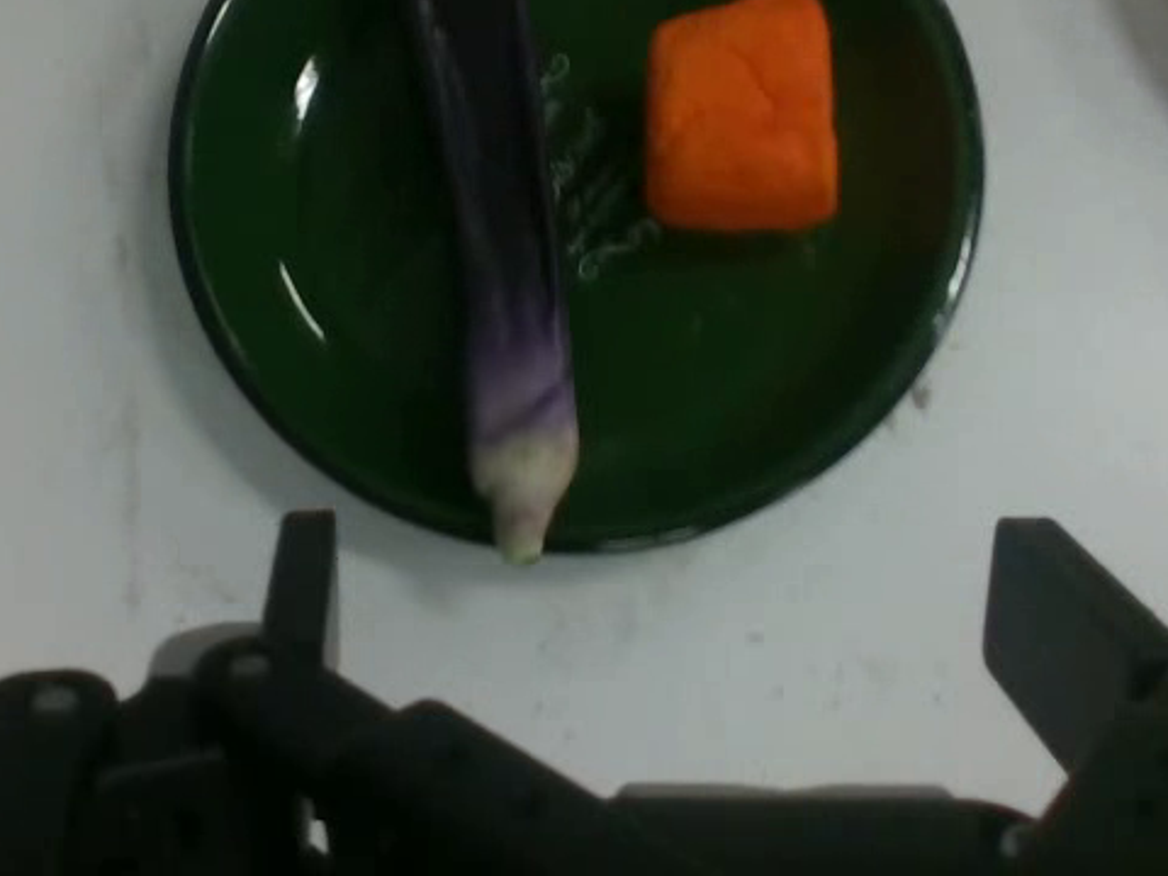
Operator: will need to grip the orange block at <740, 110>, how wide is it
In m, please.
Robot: The orange block at <740, 110> measures 0.047 m across.
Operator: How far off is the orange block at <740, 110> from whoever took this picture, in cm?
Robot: The orange block at <740, 110> has a depth from the camera of 37.9 cm.
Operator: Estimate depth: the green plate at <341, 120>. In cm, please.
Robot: The distance between the lens and the green plate at <341, 120> is 43.5 cm.
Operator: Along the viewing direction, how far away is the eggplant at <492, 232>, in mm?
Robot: The eggplant at <492, 232> appears at a camera distance of 383 mm.
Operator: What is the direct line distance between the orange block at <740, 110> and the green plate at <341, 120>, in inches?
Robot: In the real scene, the orange block at <740, 110> and the green plate at <341, 120> are separated by 4.7 in, point to point.
